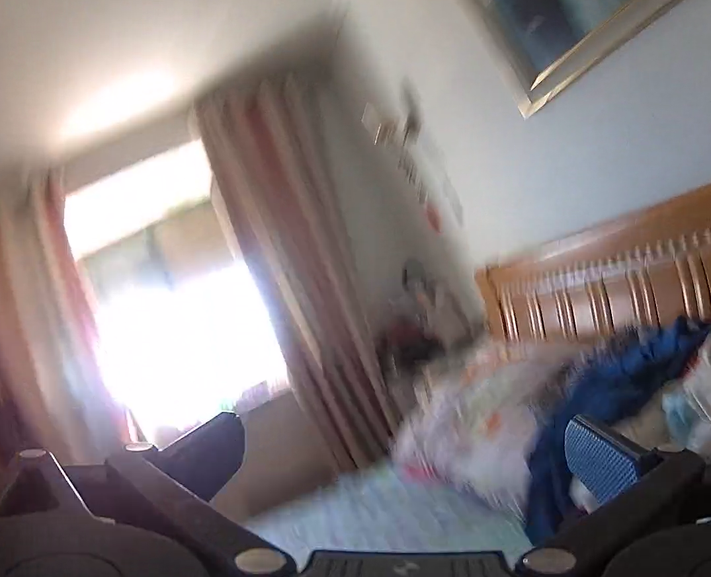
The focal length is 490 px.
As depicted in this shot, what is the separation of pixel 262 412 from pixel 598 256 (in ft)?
6.37

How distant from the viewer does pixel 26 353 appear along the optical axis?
88.00 inches

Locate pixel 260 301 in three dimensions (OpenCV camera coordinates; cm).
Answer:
(-50.7, 6.8, 259.5)

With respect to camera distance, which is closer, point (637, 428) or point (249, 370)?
point (637, 428)

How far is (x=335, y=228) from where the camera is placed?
270.0 cm

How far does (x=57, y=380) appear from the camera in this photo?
226.9cm

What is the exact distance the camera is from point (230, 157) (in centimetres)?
262.6

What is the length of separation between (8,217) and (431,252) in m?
2.45

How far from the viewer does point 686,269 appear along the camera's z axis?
91.6 centimetres

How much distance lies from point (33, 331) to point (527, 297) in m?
2.46

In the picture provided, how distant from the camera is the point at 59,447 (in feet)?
7.15

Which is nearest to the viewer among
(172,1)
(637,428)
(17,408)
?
(637,428)

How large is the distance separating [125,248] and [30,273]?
0.60m

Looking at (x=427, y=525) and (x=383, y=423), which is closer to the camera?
(x=427, y=525)

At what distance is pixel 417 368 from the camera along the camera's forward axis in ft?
7.99

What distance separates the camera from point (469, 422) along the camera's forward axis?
129.8 centimetres

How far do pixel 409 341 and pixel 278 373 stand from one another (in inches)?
29.27

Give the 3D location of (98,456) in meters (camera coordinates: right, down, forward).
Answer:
(-1.377, 0.864, 2.242)

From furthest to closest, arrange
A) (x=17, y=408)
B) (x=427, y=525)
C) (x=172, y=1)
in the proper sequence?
(x=17, y=408)
(x=172, y=1)
(x=427, y=525)

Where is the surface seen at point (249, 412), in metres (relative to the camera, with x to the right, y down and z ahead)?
(-0.578, 0.663, 2.565)

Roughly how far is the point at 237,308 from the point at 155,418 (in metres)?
0.77

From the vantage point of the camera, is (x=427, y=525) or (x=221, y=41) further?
(x=221, y=41)

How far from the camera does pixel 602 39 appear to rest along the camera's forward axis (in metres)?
1.04
